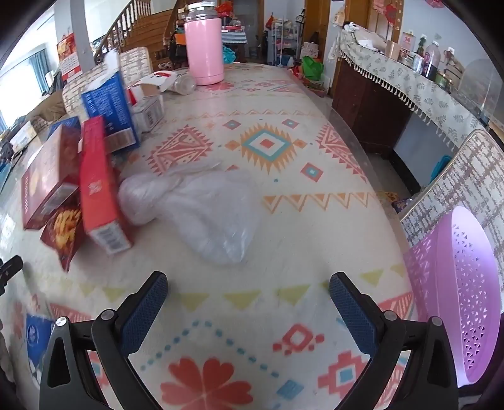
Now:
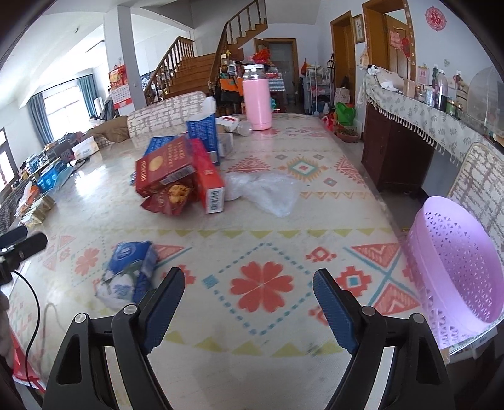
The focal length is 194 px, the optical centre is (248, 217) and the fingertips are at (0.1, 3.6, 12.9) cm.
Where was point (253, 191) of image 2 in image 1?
[172, 214]
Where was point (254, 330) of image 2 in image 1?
out of view
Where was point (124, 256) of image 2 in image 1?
[33, 341]
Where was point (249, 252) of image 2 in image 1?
[177, 338]
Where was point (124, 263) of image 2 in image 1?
[38, 353]
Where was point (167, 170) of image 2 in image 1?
[41, 196]
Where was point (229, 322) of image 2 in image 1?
out of view
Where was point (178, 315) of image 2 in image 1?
out of view
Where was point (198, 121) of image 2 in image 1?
[95, 90]
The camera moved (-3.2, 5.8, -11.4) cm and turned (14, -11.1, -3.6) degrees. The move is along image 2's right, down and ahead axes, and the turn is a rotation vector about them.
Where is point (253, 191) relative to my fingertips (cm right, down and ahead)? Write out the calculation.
Same point in image 1: (172, 214)
Lens distortion: small
Without the rotation = (172, 214) rotated by (-14, 11.1, 3.6) degrees = (211, 258)
Disparity in y = 258 - 191 = 67 px
Pixels from centre = 258 - 217 = 41 px
Depth = (focal length · move down - pixels from centre · move ahead) / disparity = (194 · 5.8 - 41 · (-11.4)) / 67 = (1125.2 - (-467.4)) / 67 = 1592.6 / 67 = 23.8 cm
Right of the camera = (x - centre x) · depth / focal length = (253 - 248) · 23.8 / 194 = 0.6 cm
Down from the camera = (y - centre y) · depth / focal length = (191 - 217) · 23.8 / 194 = -3.2 cm
Offset = (right, down, depth) - fingertips = (0.6, -3.2, 23.8) - (0.1, 3.6, 12.9) = (0.5, -6.8, 10.9) cm
Between the fingers? no
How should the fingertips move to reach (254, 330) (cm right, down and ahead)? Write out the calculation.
Same point in image 1: out of view, so can't triangulate
Depth ≈ 13.5 cm
Right of the camera ≈ 0.5 cm
Down from the camera ≈ 9.0 cm
Offset = (right, down, depth) - fingertips = (0.5, 9.0, 13.5) - (0.1, 3.6, 12.9) = (0.4, 5.4, 0.6) cm
Between the fingers? no
